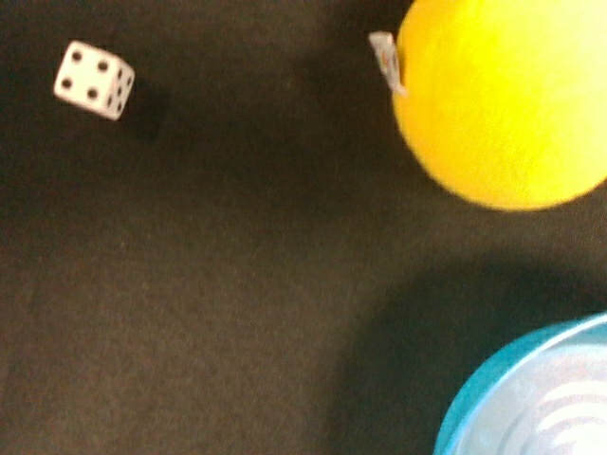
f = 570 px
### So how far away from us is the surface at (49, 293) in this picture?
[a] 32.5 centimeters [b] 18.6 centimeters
[b]

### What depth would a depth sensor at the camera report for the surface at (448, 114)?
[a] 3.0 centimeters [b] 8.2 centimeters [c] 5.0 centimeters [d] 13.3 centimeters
[d]

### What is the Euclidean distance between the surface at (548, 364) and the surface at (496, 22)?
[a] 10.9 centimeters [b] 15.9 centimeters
[a]

